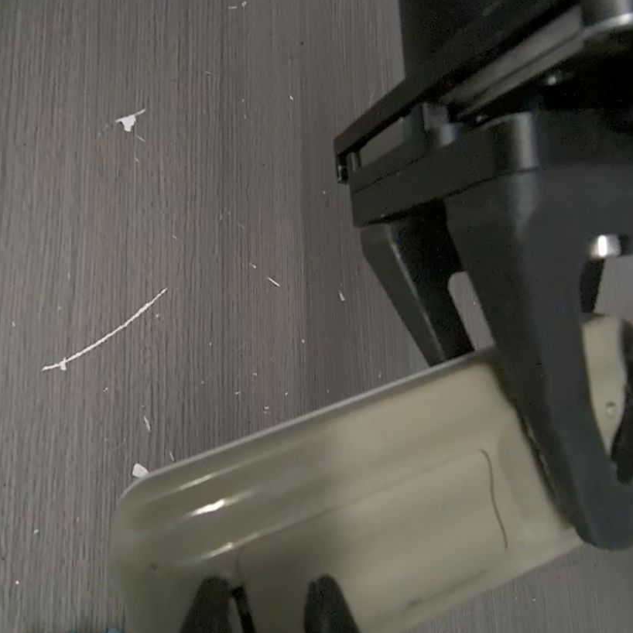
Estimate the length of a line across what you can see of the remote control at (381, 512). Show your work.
Real size ~ 8.8 cm
Edge pixels: (127, 623), (531, 447)
Size in the image = sqrt((531 - 127)**2 + (623 - 447)**2) = 441 px
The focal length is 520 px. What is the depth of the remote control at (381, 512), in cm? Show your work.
Depth = focal length * real size / size in the image = 520 * 8.8 / 441 = 10.4 cm
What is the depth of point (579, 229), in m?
0.090
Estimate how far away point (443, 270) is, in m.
0.134
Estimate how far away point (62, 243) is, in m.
0.281
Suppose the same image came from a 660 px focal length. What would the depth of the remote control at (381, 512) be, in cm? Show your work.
Depth = focal length * real size / size in the image = 660 * 8.8 / 441 = 13.2 cm
